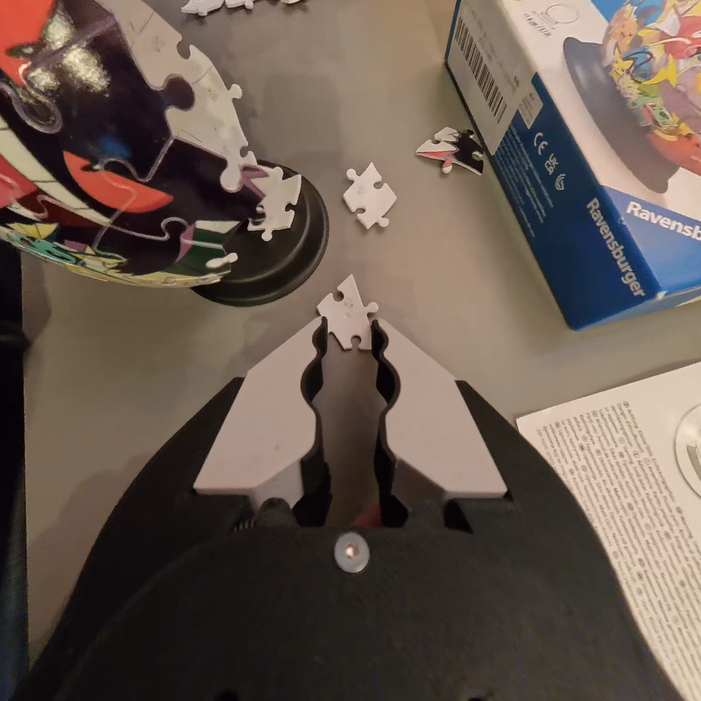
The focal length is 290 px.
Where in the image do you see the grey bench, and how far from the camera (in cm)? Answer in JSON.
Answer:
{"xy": [379, 95], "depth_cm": 18.8}

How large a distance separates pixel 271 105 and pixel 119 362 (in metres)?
0.180

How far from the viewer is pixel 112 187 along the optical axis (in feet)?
0.208

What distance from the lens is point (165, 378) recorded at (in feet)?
0.497

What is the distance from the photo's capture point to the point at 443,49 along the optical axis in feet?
0.636

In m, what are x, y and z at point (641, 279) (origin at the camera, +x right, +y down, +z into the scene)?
(0.109, -0.027, 0.110)

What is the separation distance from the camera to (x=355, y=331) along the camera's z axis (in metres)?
0.154

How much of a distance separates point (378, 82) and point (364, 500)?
24.8cm

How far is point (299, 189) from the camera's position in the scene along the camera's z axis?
0.161m

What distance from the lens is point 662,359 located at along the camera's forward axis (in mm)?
147

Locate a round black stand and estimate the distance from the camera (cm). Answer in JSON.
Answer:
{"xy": [288, 250], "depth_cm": 15.5}

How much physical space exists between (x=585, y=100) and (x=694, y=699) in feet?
0.813

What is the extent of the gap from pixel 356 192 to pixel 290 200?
3.8cm

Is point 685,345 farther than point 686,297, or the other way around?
point 685,345

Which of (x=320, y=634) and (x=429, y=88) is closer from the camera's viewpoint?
(x=320, y=634)

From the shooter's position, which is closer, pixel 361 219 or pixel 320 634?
pixel 320 634

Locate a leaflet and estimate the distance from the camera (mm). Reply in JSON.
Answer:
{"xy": [625, 493], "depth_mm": 135}

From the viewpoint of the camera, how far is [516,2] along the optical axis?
0.136 metres

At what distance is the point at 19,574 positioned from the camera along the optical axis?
14.8 cm

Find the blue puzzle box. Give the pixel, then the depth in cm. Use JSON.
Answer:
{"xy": [592, 212], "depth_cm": 12.2}

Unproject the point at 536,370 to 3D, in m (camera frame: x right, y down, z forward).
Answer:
(0.093, 0.010, 0.148)
